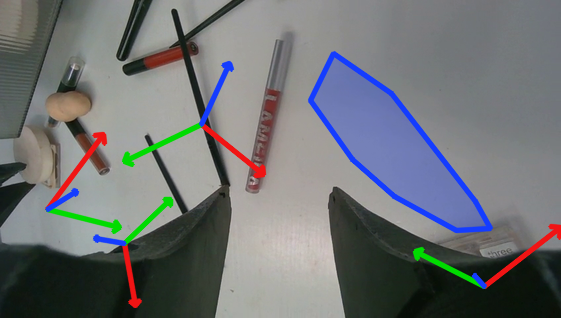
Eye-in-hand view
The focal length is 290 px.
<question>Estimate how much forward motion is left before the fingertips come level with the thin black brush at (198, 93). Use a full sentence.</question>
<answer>The approach depth from the fingertips to the thin black brush at (198, 93) is about 0.140 m.</answer>
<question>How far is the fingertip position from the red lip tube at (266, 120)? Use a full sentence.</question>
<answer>Measured from the fingertips, the red lip tube at (266, 120) is 0.106 m away.</answer>
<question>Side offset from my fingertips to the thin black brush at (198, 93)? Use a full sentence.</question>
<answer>The left/right displacement of the thin black brush at (198, 93) relative to the tool tip is 0.079 m to the left.</answer>
